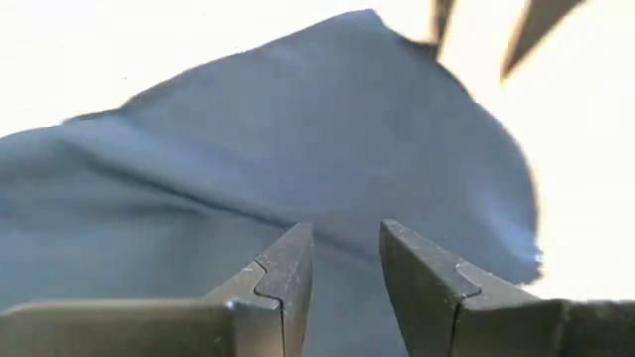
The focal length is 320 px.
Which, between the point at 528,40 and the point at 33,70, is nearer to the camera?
the point at 528,40

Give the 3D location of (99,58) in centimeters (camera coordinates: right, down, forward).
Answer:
(-20.1, -11.3, 29.0)

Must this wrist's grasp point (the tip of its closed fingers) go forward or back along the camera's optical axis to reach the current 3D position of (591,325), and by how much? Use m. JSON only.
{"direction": "back", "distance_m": 0.074}

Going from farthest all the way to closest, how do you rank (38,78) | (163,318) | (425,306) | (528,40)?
(38,78) → (528,40) → (425,306) → (163,318)

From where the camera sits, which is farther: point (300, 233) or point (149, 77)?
point (149, 77)

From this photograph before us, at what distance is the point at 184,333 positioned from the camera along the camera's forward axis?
35 millimetres

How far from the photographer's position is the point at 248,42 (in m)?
0.311

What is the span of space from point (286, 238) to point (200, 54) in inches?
10.81

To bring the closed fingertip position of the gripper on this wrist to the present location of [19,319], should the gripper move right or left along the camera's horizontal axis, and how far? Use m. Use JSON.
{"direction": "left", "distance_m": 0.042}

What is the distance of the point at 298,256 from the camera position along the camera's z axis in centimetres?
7.6

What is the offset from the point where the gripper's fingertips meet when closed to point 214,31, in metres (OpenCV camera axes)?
(-0.113, -0.167, 0.203)

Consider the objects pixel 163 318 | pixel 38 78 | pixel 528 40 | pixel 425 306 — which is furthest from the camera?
pixel 38 78

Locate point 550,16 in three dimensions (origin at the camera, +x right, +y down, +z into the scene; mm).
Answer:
(111, -80, 153)

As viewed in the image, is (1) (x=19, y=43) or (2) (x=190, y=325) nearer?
(2) (x=190, y=325)

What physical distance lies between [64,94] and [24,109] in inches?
1.26

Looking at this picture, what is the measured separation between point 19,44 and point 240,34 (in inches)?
7.65

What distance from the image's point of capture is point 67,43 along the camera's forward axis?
0.954ft

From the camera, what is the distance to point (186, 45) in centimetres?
30.4

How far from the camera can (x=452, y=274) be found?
0.068 metres

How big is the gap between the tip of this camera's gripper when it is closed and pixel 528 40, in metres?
0.142

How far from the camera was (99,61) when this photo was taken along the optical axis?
0.288m

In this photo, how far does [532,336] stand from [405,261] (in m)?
0.042

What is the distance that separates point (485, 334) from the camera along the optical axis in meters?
0.051

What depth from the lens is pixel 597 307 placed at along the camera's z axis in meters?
0.035

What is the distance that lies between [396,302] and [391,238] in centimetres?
1.8

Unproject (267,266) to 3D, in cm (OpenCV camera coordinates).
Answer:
(-1.2, 1.8, 7.0)

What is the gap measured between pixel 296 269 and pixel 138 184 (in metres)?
0.190
